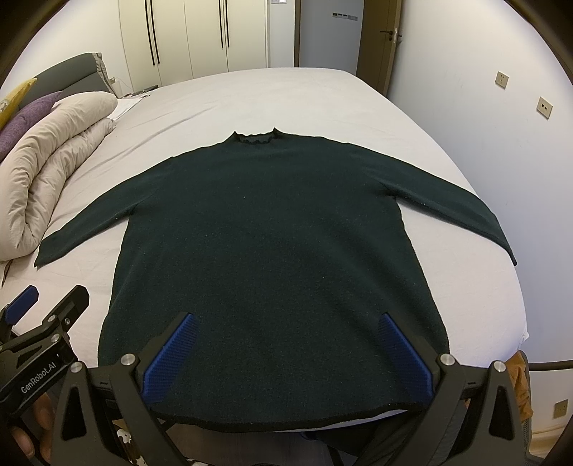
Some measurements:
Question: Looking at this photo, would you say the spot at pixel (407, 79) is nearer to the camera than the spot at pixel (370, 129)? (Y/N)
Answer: N

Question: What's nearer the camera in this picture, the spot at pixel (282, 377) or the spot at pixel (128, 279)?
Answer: spot at pixel (282, 377)

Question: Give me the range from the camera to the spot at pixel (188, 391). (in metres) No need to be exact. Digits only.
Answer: 0.21

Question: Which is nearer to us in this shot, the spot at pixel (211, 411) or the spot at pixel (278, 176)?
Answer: spot at pixel (211, 411)

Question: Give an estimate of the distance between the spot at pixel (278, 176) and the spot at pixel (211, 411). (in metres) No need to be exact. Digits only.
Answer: 0.42

